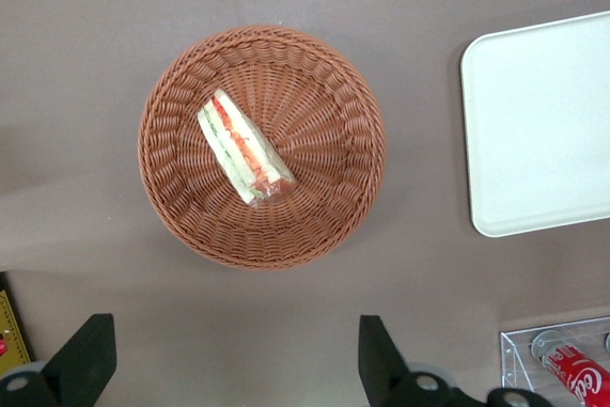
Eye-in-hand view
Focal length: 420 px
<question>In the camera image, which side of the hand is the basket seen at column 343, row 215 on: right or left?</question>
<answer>right</answer>
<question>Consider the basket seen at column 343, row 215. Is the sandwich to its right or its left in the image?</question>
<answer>left</answer>
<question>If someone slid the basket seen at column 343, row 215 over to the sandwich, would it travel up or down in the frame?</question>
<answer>up</answer>
